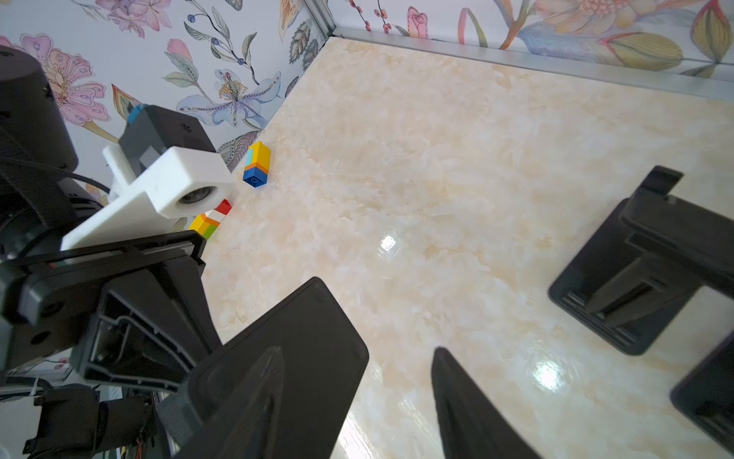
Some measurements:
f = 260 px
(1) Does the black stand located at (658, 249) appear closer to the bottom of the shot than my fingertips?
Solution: No
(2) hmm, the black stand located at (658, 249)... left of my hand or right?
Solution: Right
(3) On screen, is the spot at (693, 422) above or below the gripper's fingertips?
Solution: Below
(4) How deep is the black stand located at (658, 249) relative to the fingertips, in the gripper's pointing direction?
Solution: ~0.060m
